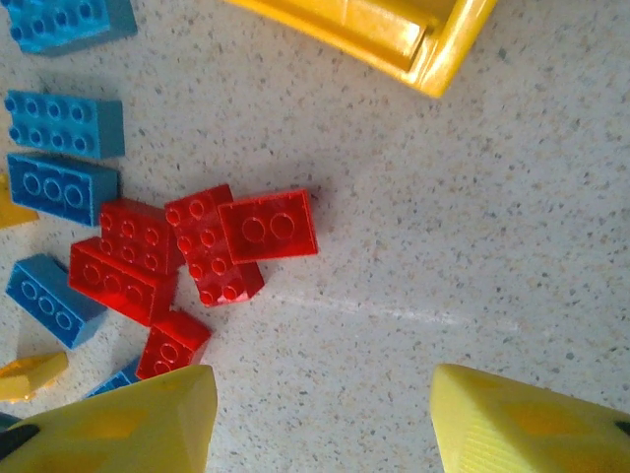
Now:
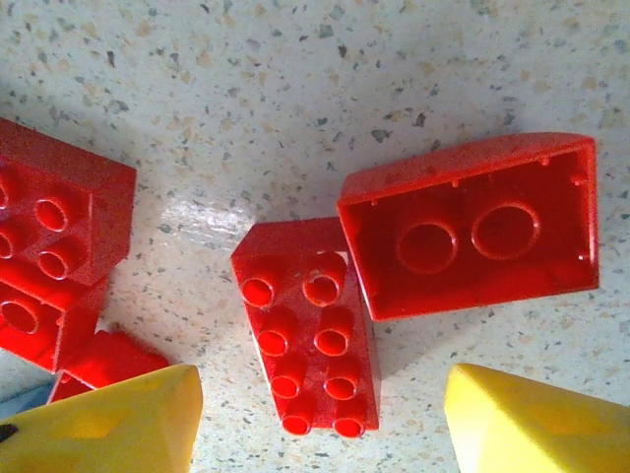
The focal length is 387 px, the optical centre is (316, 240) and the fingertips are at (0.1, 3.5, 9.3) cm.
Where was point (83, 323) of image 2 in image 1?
[163, 299]
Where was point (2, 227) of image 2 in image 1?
[131, 246]
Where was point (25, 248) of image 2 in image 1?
[139, 256]
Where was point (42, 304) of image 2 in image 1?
[145, 285]
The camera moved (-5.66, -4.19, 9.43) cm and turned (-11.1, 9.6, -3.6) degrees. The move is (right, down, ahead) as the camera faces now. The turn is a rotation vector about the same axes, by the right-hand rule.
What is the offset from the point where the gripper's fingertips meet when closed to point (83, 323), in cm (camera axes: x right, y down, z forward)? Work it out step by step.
Same point in image 1: (163, 299)
Lens distortion: small
Corrected for the turn = (163, 299) rotated by (11.1, -9.6, 3.6) degrees = (82, 213)
Shift in y = 213 − 323 = -110 px
Pixels from centre = 213 − 240 = -27 px
Depth = (focal length × move down − pixels from centre × move ahead) / shift = (387 × (-4.19) − (-27) × 9.43) / (-110) = (-1621.53 − (-254.61)) / (-110) = -1366.92 / (-110) = 12.4 cm
Right of the camera = (x − centre x) × depth / focal length = (83 − 316) × 12.4 / 387 = -7.5 cm
Down from the camera = (y − centre y) × depth / focal length = (323 − 240) × 12.4 / 387 = 2.7 cm
Offset = (right, down, depth) − fingertips = (-7.5, 2.7, 12.4) − (0.1, 3.5, 9.3) = (-7.6, -0.8, 3.1) cm
Would the fingertips close on that exact spot? no
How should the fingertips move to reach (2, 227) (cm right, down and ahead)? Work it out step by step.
Same point in image 1: (131, 246)
Lens distortion: small
Corrected for the turn = (131, 246) rotated by (11.1, -9.6, 3.6) degrees = (41, 151)
Shift in y = 151 − 227 = -76 px
Pixels from centre = 151 − 240 = -89 px
Depth = (focal length × move down − pixels from centre × move ahead) / shift = (387 × (-4.19) − (-89) × 9.43) / (-76) = (-1621.53 − (-839.27)) / (-76) = -782.26 / (-76) = 10.3 cm
Right of the camera ≈ -8.5 cm
Down from the camera ≈ -0.4 cm
Offset = (right, down, depth) − fingertips = (-8.5, -0.4, 10.3) − (0.1, 3.5, 9.3) = (-8.6, -3.9, 1.0) cm
Would the fingertips close on that exact spot? no
